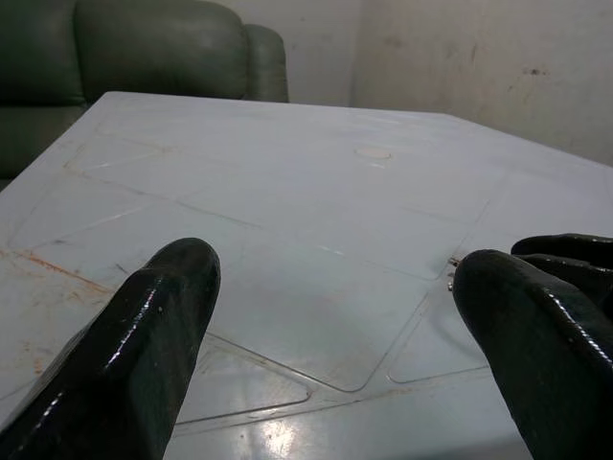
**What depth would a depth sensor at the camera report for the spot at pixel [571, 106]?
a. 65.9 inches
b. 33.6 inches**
b

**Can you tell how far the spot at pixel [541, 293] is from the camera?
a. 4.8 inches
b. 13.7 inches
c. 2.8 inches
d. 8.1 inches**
c

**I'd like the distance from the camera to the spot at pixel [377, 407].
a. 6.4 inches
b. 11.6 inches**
a

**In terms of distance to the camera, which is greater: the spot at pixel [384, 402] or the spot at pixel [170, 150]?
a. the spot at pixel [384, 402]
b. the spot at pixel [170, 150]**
b

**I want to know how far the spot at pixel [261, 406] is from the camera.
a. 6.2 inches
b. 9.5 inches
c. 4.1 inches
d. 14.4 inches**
a

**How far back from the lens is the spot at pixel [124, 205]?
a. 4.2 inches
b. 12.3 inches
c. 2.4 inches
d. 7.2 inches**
b

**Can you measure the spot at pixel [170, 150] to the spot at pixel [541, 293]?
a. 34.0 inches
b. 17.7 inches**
b

